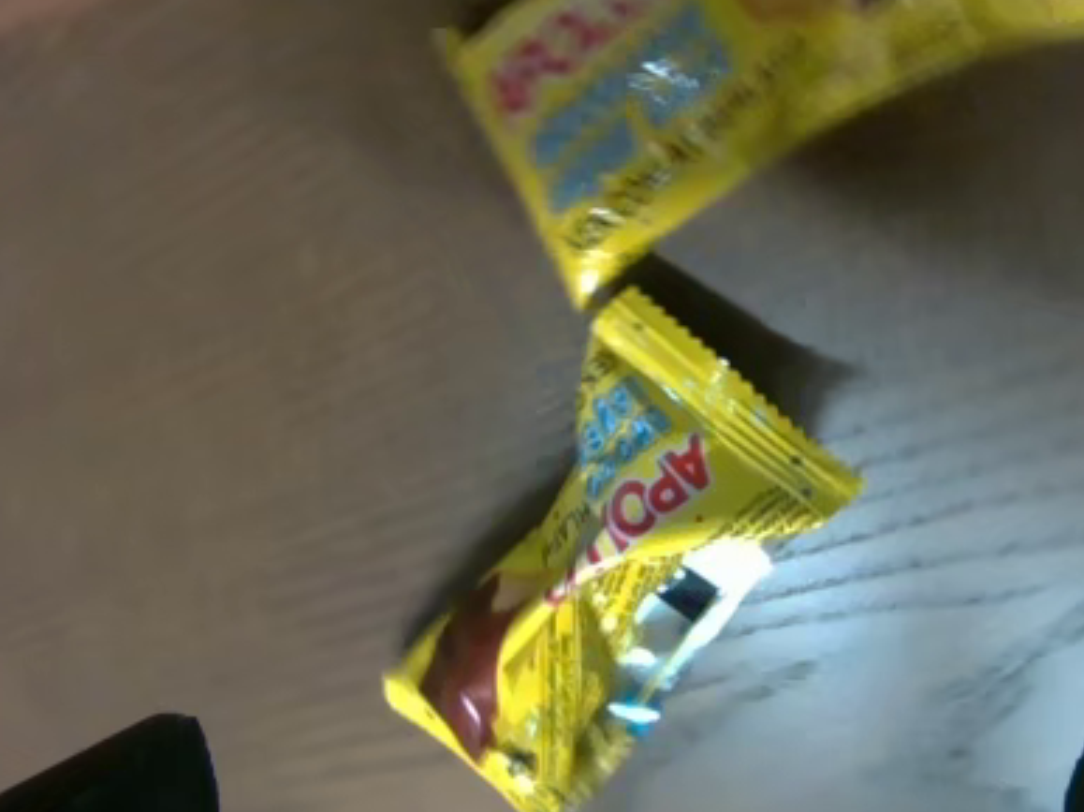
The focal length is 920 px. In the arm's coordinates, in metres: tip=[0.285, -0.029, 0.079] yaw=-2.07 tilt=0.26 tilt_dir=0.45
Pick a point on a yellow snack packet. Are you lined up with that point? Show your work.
Yellow snack packet: at (534, 678)
Spot straight below the gripper: (699, 552)
Error right in the image ~ -0.030 m
Error up in the image ~ -0.029 m
Image right, in the arm's axes = (cos(yaw), sin(yaw)) = (cos(-2.07), sin(-2.07)) = (-0.479, -0.878)
Image up, in the arm's axes = (-sin(yaw), cos(yaw)) = (0.878, -0.479)
Move = error right * image right + error up * image up = -0.030 * (-0.479, -0.878) + (-0.029) * (0.878, -0.479) = (-0.011, 0.040) m
Target = tip + move = (0.285, -0.029) + (-0.011, 0.040) = (0.274, 0.011) m
Length of the move = sqrt((-0.011)**2 + 0.040**2) = 0.041 m
Lined up (within 0.02 m)? 0.041 >= 0.02, so no
